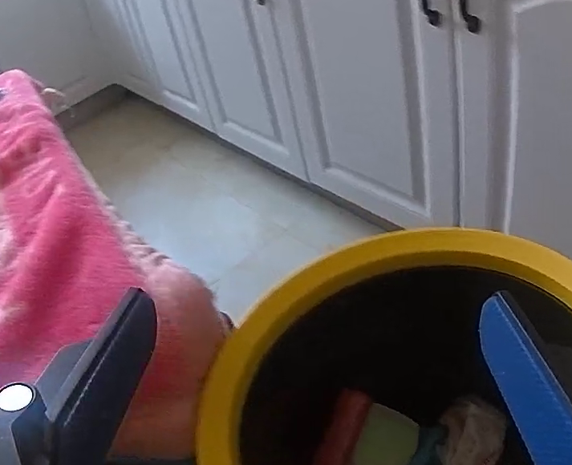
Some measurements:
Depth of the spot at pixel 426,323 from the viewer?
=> 384 millimetres
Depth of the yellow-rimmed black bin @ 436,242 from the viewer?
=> 347 millimetres
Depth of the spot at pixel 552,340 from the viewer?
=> 308 millimetres
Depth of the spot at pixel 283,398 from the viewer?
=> 344 millimetres
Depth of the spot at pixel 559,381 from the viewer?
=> 86 millimetres
